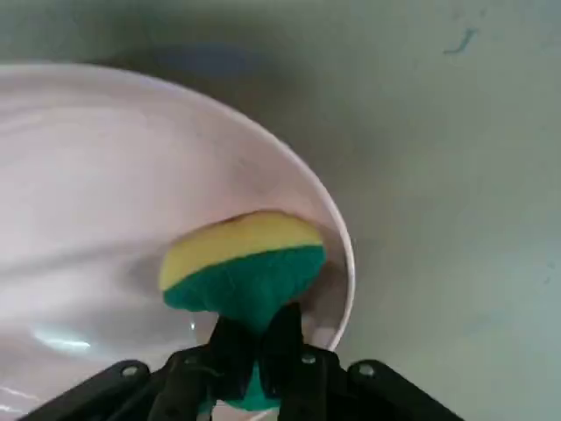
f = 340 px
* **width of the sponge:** 60 mm
